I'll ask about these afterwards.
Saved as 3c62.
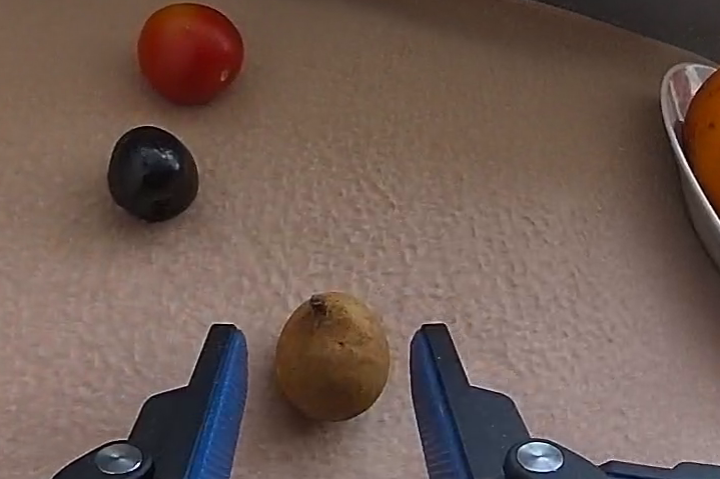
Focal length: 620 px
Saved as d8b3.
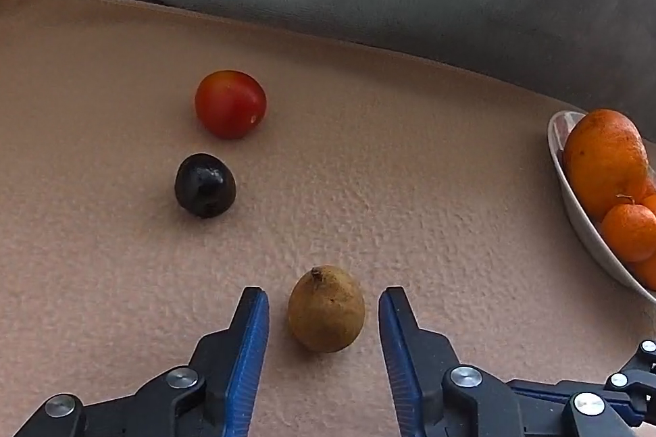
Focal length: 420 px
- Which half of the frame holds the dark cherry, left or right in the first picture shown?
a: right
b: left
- b
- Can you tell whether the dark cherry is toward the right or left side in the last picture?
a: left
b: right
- a
